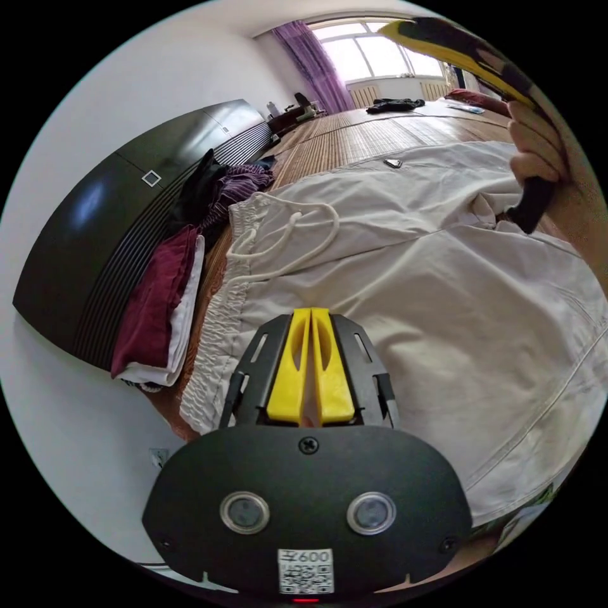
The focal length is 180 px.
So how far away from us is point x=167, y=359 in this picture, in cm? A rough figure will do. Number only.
25

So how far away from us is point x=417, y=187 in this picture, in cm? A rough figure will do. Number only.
21

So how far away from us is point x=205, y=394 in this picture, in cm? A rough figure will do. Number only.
19

